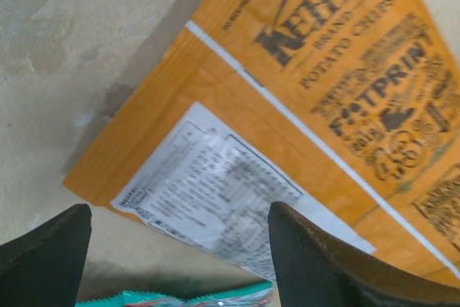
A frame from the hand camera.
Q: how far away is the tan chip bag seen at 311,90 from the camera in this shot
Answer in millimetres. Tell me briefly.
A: Somewhere near 178 millimeters.
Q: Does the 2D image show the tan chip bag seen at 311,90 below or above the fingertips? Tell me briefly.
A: In the 2D image, the tan chip bag seen at 311,90 is above the fingertips.
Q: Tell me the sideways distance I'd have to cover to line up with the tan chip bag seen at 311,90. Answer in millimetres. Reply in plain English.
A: Roughly 60 millimeters to the right for the tan chip bag seen at 311,90.
